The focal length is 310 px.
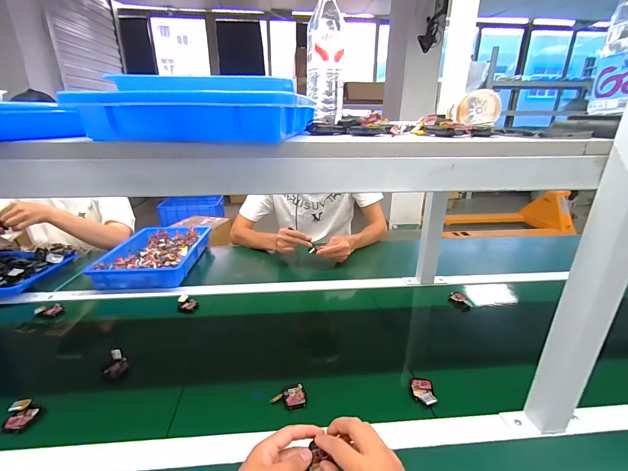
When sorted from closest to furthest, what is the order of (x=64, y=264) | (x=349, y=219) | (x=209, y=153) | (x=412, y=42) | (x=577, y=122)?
(x=209, y=153), (x=577, y=122), (x=64, y=264), (x=349, y=219), (x=412, y=42)

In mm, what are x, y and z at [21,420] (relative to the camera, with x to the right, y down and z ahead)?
(-437, 277, 464)

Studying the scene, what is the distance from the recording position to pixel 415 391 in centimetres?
52.3

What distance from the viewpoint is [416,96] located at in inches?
93.74

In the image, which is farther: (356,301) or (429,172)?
(356,301)

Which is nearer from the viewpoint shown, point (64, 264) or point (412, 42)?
point (64, 264)

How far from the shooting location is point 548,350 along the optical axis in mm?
439

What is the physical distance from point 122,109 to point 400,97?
99.94 inches

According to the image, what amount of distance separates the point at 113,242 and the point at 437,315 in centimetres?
100.6

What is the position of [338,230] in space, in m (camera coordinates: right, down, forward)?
(0.096, -0.021, 1.204)

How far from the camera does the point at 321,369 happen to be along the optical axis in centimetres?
108.6

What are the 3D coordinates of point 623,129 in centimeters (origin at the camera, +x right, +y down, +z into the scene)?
(33.5, -11.5, 33.6)

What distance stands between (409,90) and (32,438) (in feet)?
8.73

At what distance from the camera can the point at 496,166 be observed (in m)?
0.35

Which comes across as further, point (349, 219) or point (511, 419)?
point (349, 219)

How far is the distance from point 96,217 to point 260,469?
41.49 inches

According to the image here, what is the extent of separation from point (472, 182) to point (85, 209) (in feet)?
4.03

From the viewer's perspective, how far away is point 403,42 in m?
2.29

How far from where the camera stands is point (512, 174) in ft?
1.16

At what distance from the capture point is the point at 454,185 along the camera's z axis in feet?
1.17

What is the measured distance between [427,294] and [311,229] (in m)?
0.49

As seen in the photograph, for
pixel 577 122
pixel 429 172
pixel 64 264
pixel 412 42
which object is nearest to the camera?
pixel 429 172

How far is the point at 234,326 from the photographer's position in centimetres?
77.5
